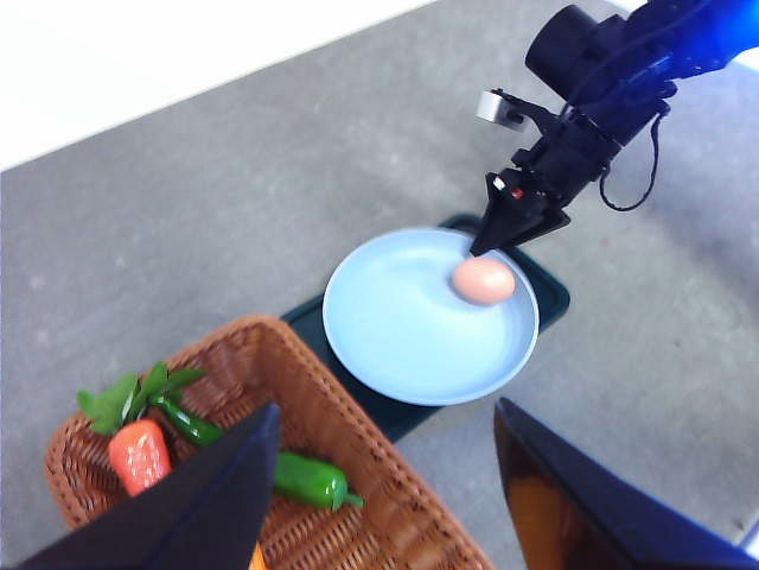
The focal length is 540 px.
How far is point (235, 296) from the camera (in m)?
0.552
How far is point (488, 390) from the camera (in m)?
0.470
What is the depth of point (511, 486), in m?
0.110
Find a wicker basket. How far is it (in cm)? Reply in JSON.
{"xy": [254, 361], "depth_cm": 46.8}
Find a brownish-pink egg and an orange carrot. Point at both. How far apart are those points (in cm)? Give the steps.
Brownish-pink egg: at (483, 279), depth ≈ 53.2 cm
Orange carrot: at (138, 454), depth ≈ 37.8 cm
Difference across the image ≈ 29.4 cm
Depth difference = 53.2 − 37.8 = 15.4 cm
Straight-line distance = √(difference across the image² + depth difference²) = √(29.4² + 15.4²) = 33.2 cm
